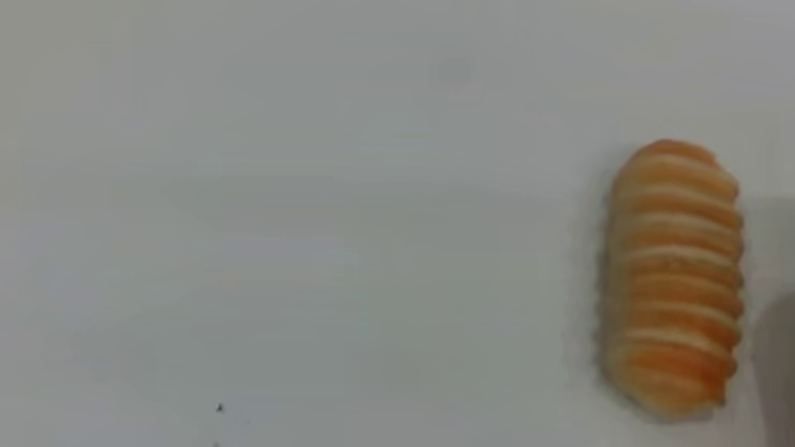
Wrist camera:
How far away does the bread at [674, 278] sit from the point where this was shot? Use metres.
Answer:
about 0.506 m
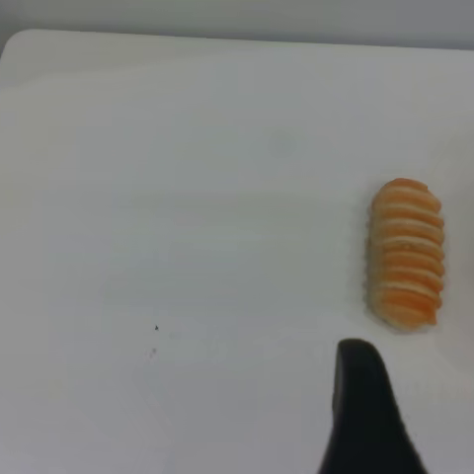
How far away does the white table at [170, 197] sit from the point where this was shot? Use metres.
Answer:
about 0.581 m
